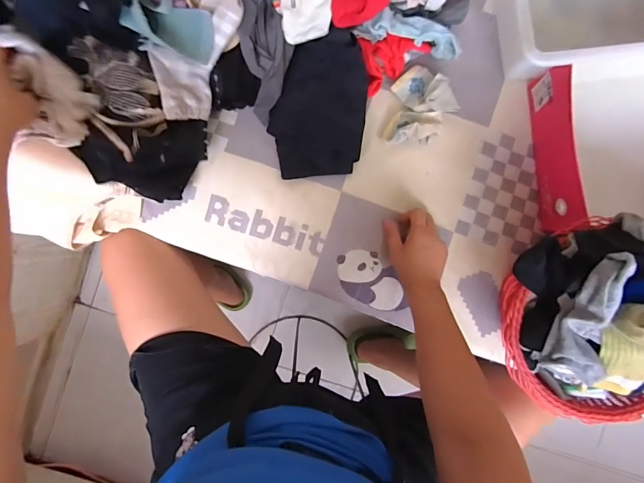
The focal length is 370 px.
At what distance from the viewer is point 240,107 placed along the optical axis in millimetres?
566

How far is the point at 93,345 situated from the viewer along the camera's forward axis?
1.025 meters

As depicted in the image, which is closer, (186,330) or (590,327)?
(590,327)

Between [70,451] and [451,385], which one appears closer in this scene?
[451,385]

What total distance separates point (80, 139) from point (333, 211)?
358mm

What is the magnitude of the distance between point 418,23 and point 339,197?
0.271 m

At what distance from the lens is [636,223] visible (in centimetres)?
45.0

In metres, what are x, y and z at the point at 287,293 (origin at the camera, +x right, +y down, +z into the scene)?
(-0.095, 0.145, 1.025)

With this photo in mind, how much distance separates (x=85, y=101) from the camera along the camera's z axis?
0.443 m

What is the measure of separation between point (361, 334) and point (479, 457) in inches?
25.62

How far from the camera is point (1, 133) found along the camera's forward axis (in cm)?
36.5

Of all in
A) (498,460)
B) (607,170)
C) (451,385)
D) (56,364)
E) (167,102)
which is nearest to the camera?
(498,460)

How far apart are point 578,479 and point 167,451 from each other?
1.533 metres

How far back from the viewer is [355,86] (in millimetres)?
519

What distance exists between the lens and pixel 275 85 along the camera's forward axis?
532 mm

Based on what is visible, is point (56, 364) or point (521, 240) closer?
point (521, 240)

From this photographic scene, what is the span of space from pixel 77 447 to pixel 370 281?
0.995 metres

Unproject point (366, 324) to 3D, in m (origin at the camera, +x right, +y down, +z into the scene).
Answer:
(0.124, 0.228, 1.014)

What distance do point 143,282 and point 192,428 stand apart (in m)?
0.215

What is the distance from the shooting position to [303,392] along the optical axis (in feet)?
1.559

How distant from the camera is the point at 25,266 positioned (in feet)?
2.432

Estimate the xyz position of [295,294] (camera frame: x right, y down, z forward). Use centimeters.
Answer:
(-7.4, 14.6, 102.3)

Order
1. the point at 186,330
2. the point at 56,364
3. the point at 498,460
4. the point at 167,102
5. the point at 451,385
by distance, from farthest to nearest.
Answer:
1. the point at 56,364
2. the point at 186,330
3. the point at 167,102
4. the point at 451,385
5. the point at 498,460
